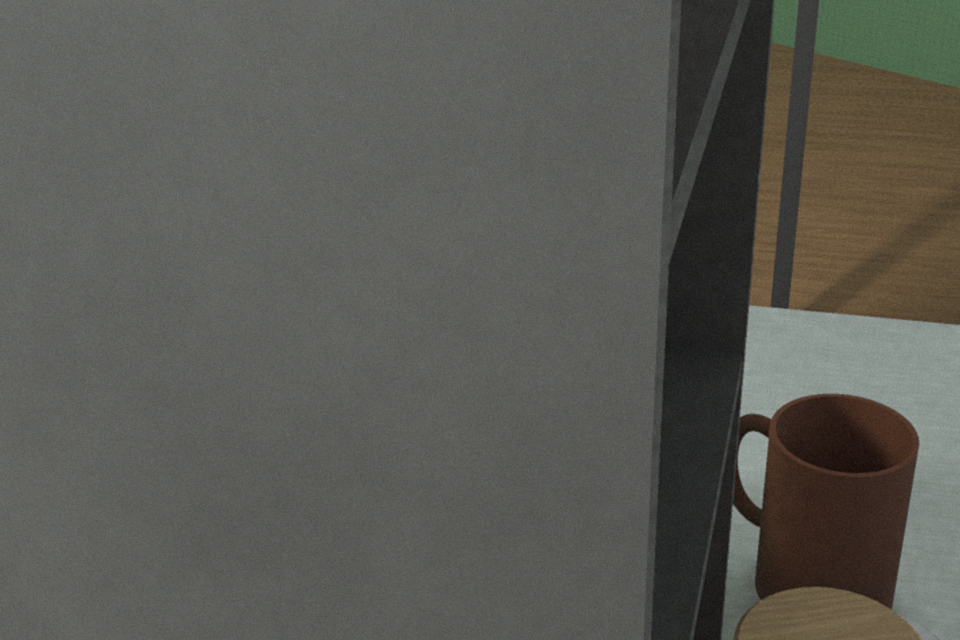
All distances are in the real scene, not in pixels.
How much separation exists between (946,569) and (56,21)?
654 millimetres

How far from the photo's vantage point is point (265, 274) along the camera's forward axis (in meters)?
0.247

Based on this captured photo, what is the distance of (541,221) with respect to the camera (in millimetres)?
227

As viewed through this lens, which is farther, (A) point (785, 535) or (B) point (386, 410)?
(A) point (785, 535)

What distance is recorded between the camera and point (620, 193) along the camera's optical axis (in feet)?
0.723

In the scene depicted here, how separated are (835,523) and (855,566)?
0.100 feet

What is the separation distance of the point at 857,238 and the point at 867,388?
2340 millimetres

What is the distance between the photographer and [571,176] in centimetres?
22.1

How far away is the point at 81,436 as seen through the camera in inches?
11.01

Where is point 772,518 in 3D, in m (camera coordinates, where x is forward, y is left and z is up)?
(0.708, -0.154, -0.105)

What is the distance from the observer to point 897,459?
2.346 ft

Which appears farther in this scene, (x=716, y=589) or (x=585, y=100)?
(x=716, y=589)

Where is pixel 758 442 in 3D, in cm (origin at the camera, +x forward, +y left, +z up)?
(87.0, -18.0, -7.9)

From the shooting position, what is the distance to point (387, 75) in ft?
0.724

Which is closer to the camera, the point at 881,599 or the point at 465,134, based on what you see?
the point at 465,134

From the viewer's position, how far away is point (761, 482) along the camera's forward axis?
833 mm

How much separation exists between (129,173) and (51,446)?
7.2cm

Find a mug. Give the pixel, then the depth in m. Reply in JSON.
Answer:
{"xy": [829, 506], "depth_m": 0.675}
